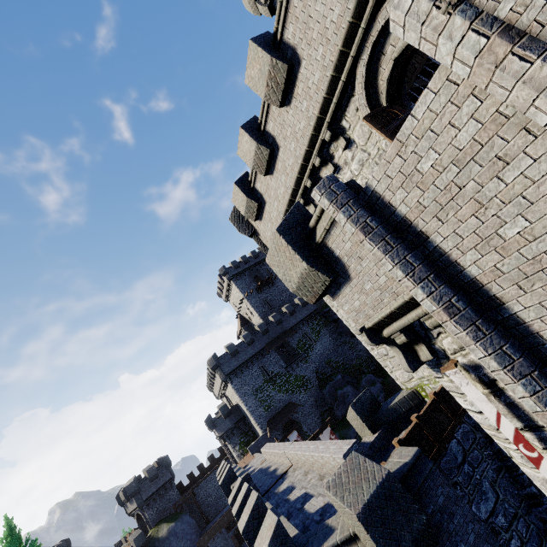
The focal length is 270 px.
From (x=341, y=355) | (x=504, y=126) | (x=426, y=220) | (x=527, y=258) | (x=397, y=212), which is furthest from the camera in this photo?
(x=341, y=355)

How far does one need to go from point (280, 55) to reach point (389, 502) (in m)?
12.9

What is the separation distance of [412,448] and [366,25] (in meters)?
11.4

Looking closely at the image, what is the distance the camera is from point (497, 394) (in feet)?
16.8

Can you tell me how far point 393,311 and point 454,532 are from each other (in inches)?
245

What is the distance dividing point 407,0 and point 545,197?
2.84 m

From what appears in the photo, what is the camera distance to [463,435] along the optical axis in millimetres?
9148

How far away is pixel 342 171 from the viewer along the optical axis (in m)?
9.66

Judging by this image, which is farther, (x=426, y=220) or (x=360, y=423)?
(x=360, y=423)

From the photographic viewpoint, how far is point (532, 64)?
8.58 ft

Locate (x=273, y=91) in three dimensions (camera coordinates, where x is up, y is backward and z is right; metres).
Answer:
(6.28, -9.41, 0.01)

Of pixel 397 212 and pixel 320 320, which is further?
pixel 320 320

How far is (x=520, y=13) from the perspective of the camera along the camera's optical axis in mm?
2592

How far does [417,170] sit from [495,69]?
1.63 meters

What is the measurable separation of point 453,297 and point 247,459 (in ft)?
131

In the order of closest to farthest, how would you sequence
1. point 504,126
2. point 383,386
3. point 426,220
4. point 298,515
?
point 504,126, point 426,220, point 298,515, point 383,386

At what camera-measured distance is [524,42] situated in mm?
2619

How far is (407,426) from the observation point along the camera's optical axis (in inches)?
467

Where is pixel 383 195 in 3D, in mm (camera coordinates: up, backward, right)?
(1440, -5035, 2022)

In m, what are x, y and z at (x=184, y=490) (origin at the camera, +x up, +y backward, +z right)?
(-35.50, -44.81, -14.63)

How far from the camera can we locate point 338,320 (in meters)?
48.2

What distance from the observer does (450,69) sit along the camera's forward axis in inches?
138

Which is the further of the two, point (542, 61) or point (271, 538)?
point (271, 538)
